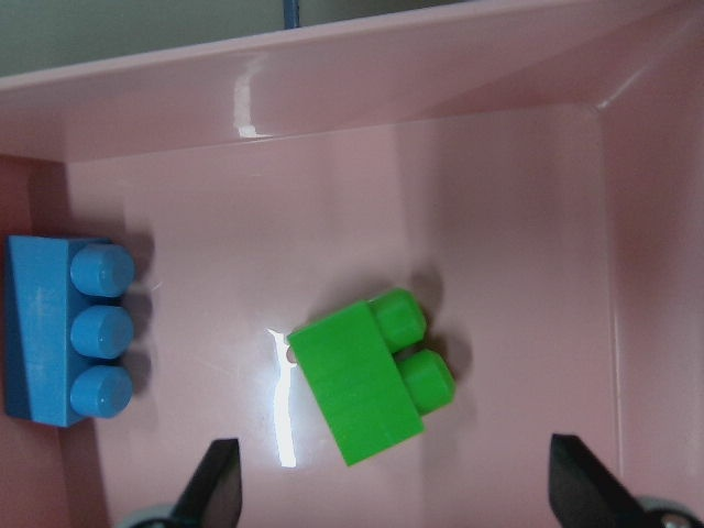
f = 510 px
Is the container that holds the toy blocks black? No, the container is pink.
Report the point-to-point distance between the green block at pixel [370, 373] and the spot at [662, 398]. 12 centimeters
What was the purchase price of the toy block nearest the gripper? The photo cannot show that.
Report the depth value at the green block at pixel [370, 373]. 23 centimeters
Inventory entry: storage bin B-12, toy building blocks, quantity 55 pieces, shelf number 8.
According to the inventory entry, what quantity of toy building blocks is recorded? 55 pieces.
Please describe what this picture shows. A green toy block and a blue toy block lie inside a pink container, with two dark gripper fingers visible at the lower edge.
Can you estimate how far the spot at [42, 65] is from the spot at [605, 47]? 28 centimeters
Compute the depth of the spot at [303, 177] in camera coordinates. 26 centimeters
